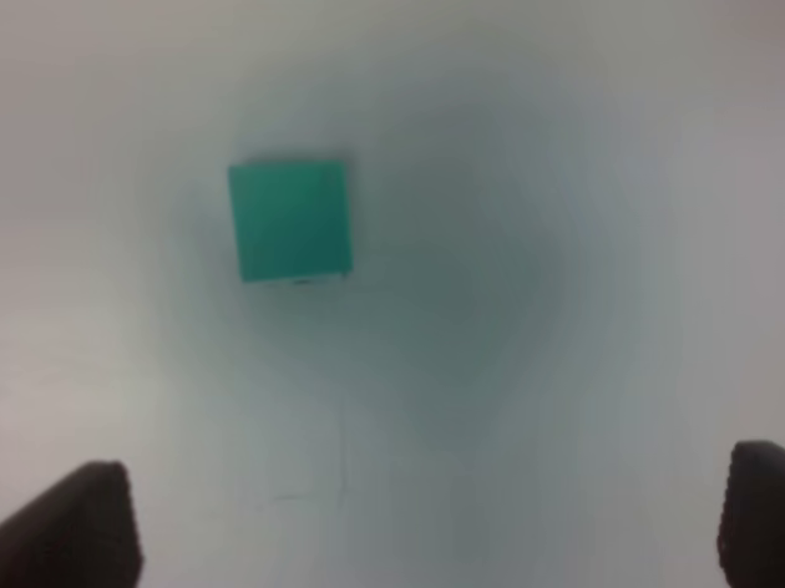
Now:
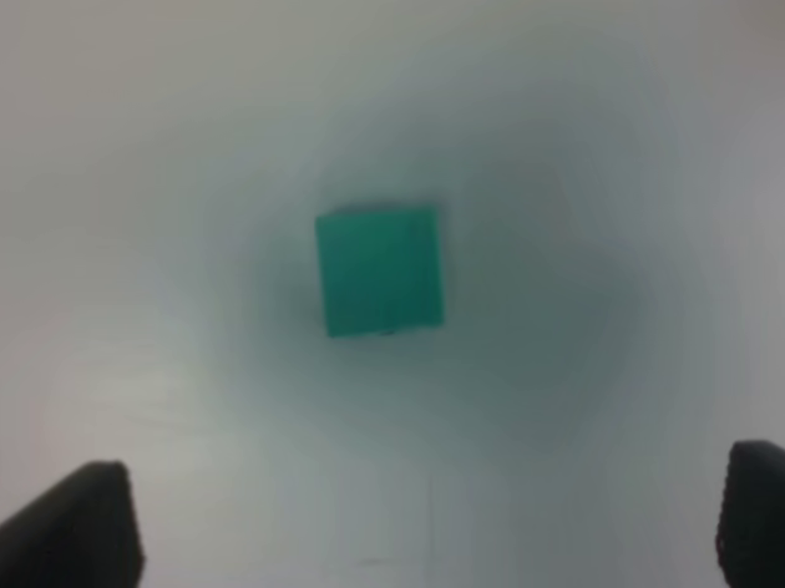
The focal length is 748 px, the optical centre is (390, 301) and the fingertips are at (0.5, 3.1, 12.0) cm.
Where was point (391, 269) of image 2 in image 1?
[302, 218]
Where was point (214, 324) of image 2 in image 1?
[127, 266]
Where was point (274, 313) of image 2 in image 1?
[187, 258]
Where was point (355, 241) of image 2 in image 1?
[267, 190]
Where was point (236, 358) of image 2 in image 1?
[148, 300]
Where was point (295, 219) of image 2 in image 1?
[208, 168]
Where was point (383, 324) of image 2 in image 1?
[294, 271]
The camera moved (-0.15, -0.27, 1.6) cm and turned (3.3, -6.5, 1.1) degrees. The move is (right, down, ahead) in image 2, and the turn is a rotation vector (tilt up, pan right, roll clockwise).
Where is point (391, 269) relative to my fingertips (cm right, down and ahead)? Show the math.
In image 1: (302, 218)
Lens distortion: small
With the camera's turn undone = (302, 218) rotated by (-3.3, 6.5, -1.1) degrees = (386, 263)
Disparity in y = 263 − 269 = -6 px, too small to triangulate
Estimated depth ≈ 25.2 cm
Right of the camera = (x − centre x) × depth ÷ focal length = (391 − 390) × 25.2 ÷ 748 = 0.0 cm
Down from the camera = (y − centre y) × depth ÷ focal length = (269 − 301) × 25.2 ÷ 748 = -1.1 cm
Offset = (right, down, depth) − fingertips = (0.0, -1.1, 25.2) − (0.5, 3.1, 12.0) = (-0.5, -4.2, 13.2) cm
If I closed now, would that point be between the fingertips? no
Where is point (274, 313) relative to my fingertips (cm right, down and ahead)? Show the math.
In image 1: (187, 258)
Lens distortion: small
With the camera's turn undone = (187, 258) rotated by (-3.3, 6.5, -1.1) degrees = (276, 305)
Disparity in y = 305 − 313 = -8 px, too small to triangulate
Estimated depth ≈ 28.7 cm
Right of the camera = (x − centre x) × depth ÷ focal length = (274 − 390) × 28.7 ÷ 748 = -4.5 cm
Down from the camera = (y − centre y) × depth ÷ focal length = (313 − 301) × 28.7 ÷ 748 = 0.5 cm
Offset = (right, down, depth) − fingertips = (-4.5, 0.5, 28.7) − (0.5, 3.1, 12.0) = (-5.0, -2.6, 16.7) cm
If I closed now, would that point be between the fingertips? no
